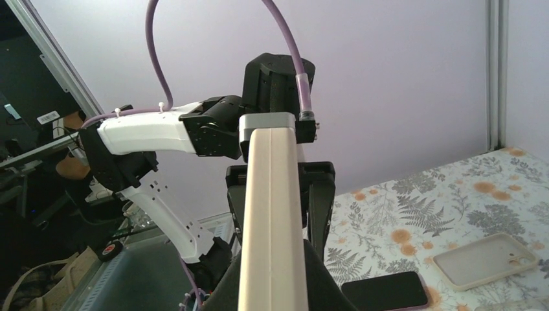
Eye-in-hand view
Looking at the spot at (x=18, y=105) and the spot at (x=147, y=197), the one further back is the spot at (x=18, y=105).
From the lens, the spot at (x=475, y=221) is about 57.8 centimeters away.
Depth comparison of the spot at (x=333, y=103) and the spot at (x=390, y=239): the farther is the spot at (x=333, y=103).
The estimated depth of the spot at (x=408, y=29) from the camera is 65.7 centimeters.
The z-distance from the camera to the spot at (x=192, y=65) is 70.1 centimeters.
